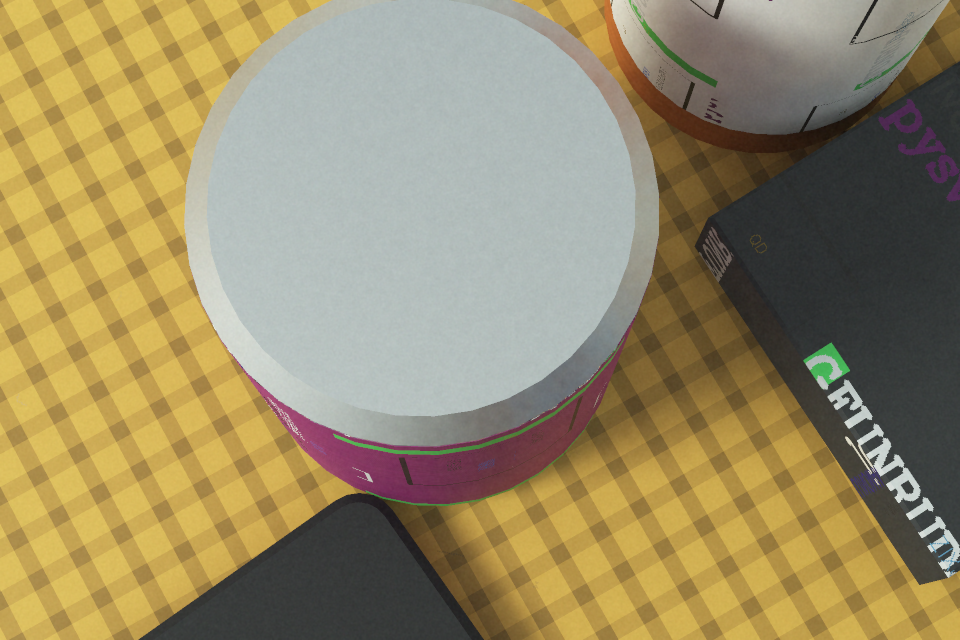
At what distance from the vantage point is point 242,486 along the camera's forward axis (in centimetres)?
41.9

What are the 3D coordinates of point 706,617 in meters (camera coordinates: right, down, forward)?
(0.046, 0.060, 0.415)

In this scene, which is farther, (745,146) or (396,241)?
(745,146)

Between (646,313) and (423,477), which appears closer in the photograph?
(423,477)

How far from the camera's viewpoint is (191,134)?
1.420 feet

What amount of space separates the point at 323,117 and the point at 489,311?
0.04 meters

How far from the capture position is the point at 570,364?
0.31m

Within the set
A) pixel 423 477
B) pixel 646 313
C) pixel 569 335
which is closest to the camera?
pixel 569 335

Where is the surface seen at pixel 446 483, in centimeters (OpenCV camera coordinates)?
(-0.6, 2.9, 37.0)

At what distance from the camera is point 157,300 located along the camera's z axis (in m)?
0.43

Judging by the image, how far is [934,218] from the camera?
40.1 cm

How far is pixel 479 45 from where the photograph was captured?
322mm

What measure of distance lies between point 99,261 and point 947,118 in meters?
0.17

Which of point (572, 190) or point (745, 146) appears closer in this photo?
point (572, 190)

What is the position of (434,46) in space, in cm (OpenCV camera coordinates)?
(-0.7, -4.3, 32.1)

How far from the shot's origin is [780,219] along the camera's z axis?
40.1 cm

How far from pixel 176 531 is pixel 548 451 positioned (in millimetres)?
85

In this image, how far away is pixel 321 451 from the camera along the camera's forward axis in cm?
36.8

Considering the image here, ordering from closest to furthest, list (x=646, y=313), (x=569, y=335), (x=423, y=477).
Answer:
(x=569, y=335) < (x=423, y=477) < (x=646, y=313)

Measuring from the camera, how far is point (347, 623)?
15.85 inches

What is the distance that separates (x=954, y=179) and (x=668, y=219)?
0.06 m

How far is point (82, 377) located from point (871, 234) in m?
0.16
